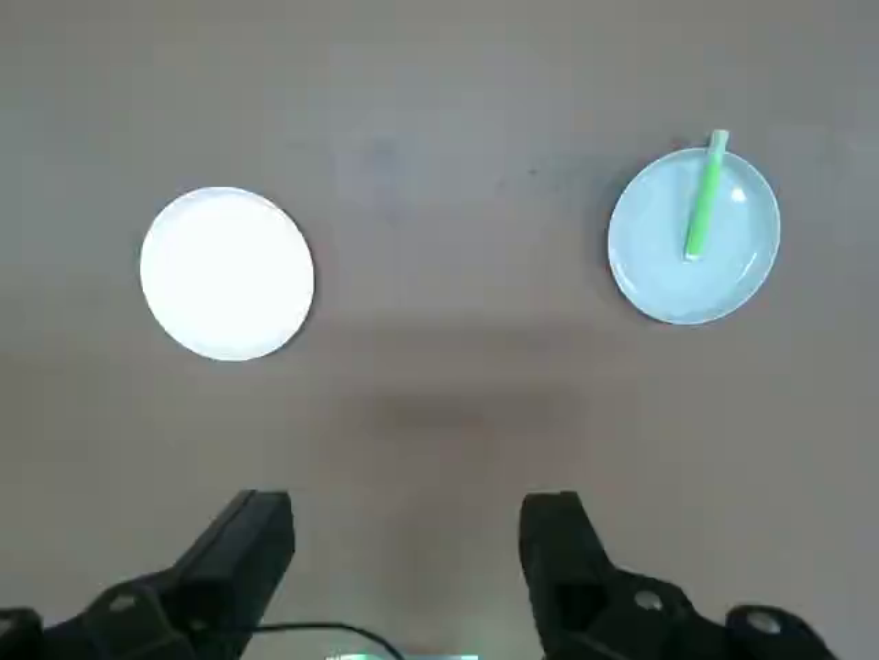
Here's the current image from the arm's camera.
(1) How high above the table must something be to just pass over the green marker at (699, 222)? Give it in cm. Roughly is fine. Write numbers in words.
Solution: Three centimetres
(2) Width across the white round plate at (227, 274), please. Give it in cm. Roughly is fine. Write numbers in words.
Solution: Nineteen centimetres
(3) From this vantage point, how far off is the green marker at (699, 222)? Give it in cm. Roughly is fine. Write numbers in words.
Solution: Fifty-six centimetres
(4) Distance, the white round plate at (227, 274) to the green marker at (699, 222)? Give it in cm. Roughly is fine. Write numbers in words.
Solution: Fifty-one centimetres
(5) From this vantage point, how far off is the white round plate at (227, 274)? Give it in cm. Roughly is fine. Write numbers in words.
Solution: Fifty-eight centimetres
